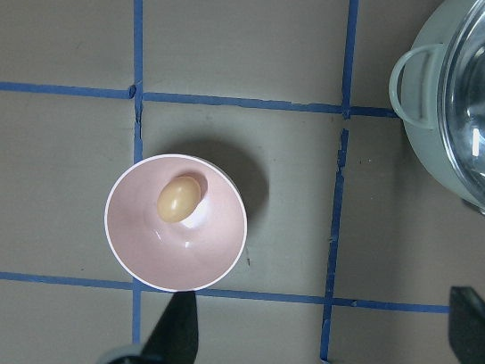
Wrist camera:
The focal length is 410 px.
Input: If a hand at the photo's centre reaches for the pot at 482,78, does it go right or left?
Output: right
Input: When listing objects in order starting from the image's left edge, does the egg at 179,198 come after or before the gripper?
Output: before
